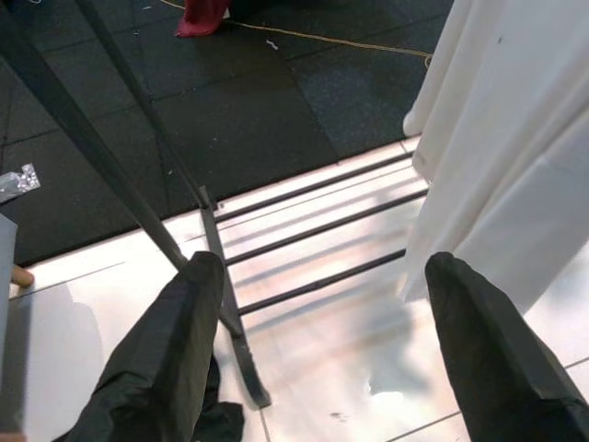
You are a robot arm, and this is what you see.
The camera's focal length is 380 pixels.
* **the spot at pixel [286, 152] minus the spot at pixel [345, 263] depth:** 162 millimeters
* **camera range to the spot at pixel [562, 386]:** 62 millimeters
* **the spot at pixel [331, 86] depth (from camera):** 1113 millimeters
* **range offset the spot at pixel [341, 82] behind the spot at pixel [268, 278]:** 279 millimeters
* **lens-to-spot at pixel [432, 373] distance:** 706 millimeters
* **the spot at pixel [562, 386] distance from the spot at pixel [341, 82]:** 1147 millimeters
